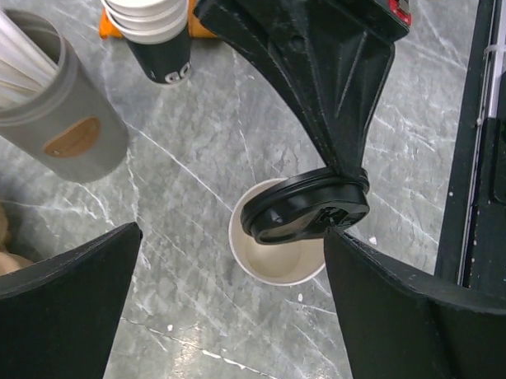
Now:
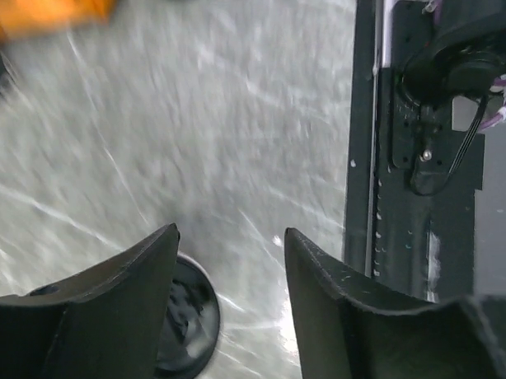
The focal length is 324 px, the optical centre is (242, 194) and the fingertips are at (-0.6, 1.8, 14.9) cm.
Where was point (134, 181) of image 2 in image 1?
[258, 161]
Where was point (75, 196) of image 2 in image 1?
[207, 161]
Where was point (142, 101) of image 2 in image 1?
[277, 100]
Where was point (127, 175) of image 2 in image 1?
[252, 153]
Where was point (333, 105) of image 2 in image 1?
[439, 137]
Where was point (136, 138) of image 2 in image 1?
[266, 125]
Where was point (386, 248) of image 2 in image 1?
[482, 275]
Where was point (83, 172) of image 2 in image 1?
[218, 144]
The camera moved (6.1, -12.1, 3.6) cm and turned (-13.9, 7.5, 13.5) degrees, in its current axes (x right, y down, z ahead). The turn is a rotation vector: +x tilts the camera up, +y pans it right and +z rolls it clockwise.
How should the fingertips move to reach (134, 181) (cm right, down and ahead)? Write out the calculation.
Same point in image 1: (258, 161)
Lens distortion: small
With the camera's turn undone = (258, 161) rotated by (13.9, -7.5, -13.5) degrees = (197, 80)
Shift in y = 80 − 181 = -101 px
Pixels from centre = 80 − 194 = -114 px
Depth = (focal length × move down − pixels from centre × move ahead) / shift = (324 × (-12.1) − (-114) × 3.6) / (-101) = (-3920.4 − (-410.4)) / (-101) = -3510 / (-101) = 34.8 cm
Right of the camera = (x − centre x) × depth / focal length = (134 − 242) × 34.8 / 324 = -11.6 cm
Down from the camera = (y − centre y) × depth / focal length = (181 − 194) × 34.8 / 324 = -1.4 cm
Offset = (right, down, depth) − fingertips = (-11.6, -1.4, 34.8) − (-0.6, 1.8, 14.9) = (-11.0, -3.2, 19.9) cm
Would the fingertips close on that exact spot? no
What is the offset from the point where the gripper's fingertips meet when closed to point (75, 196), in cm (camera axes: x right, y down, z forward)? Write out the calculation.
Same point in image 1: (207, 161)
Lens distortion: small
With the camera's turn undone = (207, 161) rotated by (13.9, -7.5, -13.5) degrees = (143, 92)
Shift in y = 92 − 196 = -104 px
Pixels from centre = 92 − 194 = -102 px
Depth = (focal length × move down − pixels from centre × move ahead) / shift = (324 × (-12.1) − (-102) × 3.6) / (-104) = (-3920.4 − (-367.2)) / (-104) = -3553.2 / (-104) = 34.2 cm
Right of the camera ≈ -17.9 cm
Down from the camera ≈ 0.2 cm
Offset = (right, down, depth) − fingertips = (-17.9, 0.2, 34.2) − (-0.6, 1.8, 14.9) = (-17.3, -1.6, 19.3) cm
Would the fingertips close on that exact spot? no
